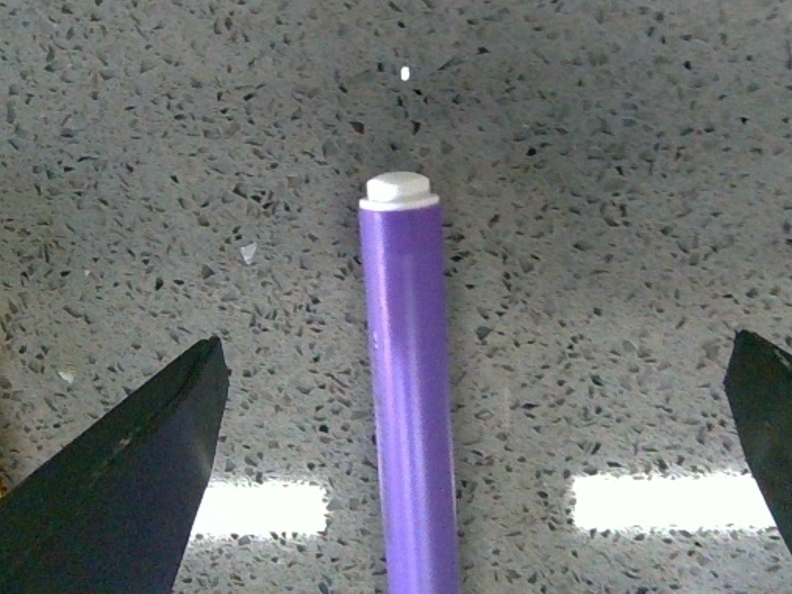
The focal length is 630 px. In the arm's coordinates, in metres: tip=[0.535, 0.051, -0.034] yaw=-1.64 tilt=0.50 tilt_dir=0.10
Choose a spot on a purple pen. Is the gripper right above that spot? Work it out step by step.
Purple pen: at (410, 377)
Spot straight below the gripper: (461, 325)
Offset right in the image: about -0.009 m
Offset up in the image: about -0.009 m
Image right, in the arm's axes = (cos(yaw), sin(yaw)) = (cos(-1.64), sin(-1.64)) = (-0.069, -0.998)
Image up, in the arm's axes = (-sin(yaw), cos(yaw)) = (0.998, -0.069)
Move = offset right * image right + offset up * image up = -0.009 * (-0.069, -0.998) + (-0.009) * (0.998, -0.069) = (-0.008, 0.010) m
Target = tip + move = (0.535, 0.051) + (-0.008, 0.010) = (0.527, 0.061) m
Distance to move = sqrt((-0.008)^2 + 0.010^2) = 0.013 m
Lined up (within 0.02 m)? 0.013 < 0.02, so yes
